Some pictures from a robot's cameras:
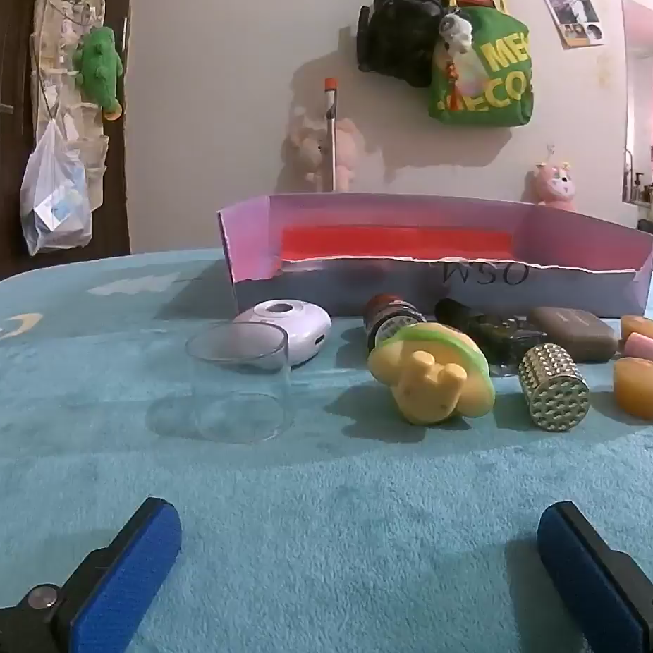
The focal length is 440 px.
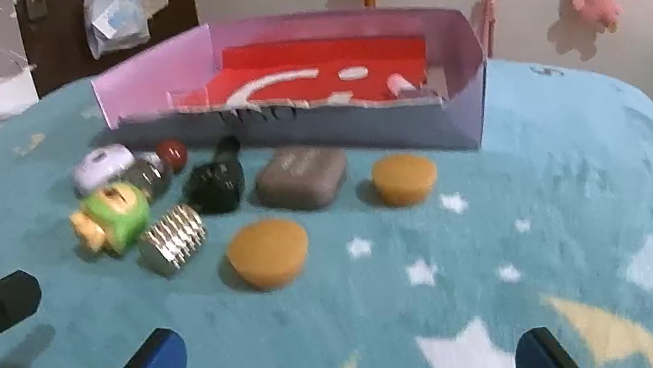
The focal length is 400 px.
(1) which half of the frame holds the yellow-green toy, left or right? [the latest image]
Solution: Left
